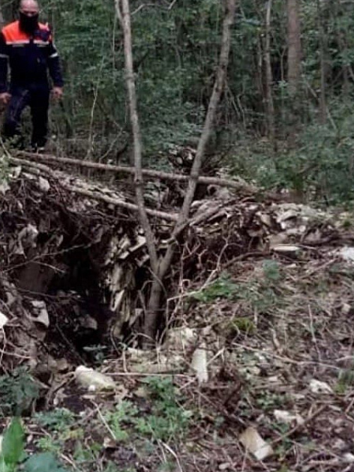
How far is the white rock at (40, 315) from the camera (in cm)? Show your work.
Edges: (42, 300), (45, 327)
Real size: about 13.4 cm
Size in the image = sqrt((45 - 42)^2 + (327 - 300)^2) = 27 px
Focal length: about 630 px
Depth = focal length * real size / size in the image = 630 * 13.4 / 27 = 312.7 cm
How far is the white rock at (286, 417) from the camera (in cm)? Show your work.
Edges: (272, 413), (304, 421)
Real size: about 11.4 cm
Size in the image = sqrt((304 - 272)^2 + (421 - 413)^2) = 33 px
Depth = focal length * real size / size in the image = 630 * 11.4 / 33 = 217.6 cm
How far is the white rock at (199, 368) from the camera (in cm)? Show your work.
Edges: (198, 348), (200, 383)
Real size: about 14.0 cm
Size in the image = sqrt((200 - 198)^2 + (383 - 348)^2) = 35 px
Depth = focal length * real size / size in the image = 630 * 14.0 / 35 = 252.0 cm
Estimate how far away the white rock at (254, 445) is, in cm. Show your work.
Edges: (243, 430), (267, 457)
Real size: about 12.3 cm
Size in the image = sqrt((267 - 243)^2 + (457 - 430)^2) = 36 px
Depth = focal length * real size / size in the image = 630 * 12.3 / 36 = 215.2 cm
